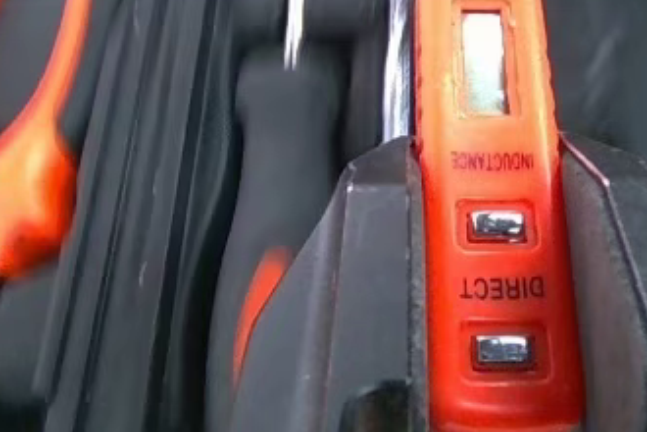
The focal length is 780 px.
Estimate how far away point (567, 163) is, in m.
0.087
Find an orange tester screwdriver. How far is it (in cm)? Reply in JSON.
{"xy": [485, 140], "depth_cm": 8.9}
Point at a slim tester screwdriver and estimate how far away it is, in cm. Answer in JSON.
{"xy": [481, 99], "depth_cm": 9.2}
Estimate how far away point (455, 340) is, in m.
0.079
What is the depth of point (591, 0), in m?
0.167
